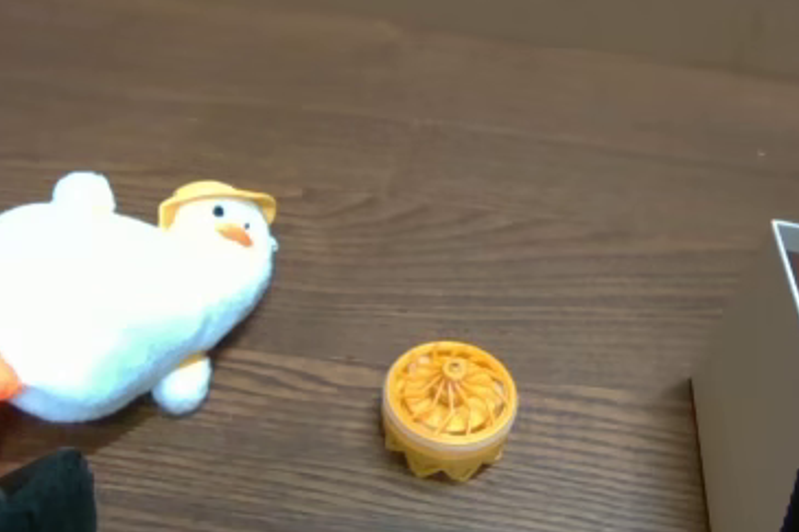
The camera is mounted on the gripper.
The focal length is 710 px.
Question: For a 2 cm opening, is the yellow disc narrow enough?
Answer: no

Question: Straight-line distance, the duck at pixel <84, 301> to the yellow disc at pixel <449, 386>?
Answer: around 13.3 cm

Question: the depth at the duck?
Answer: around 23.6 cm

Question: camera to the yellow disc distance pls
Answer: around 27.5 cm

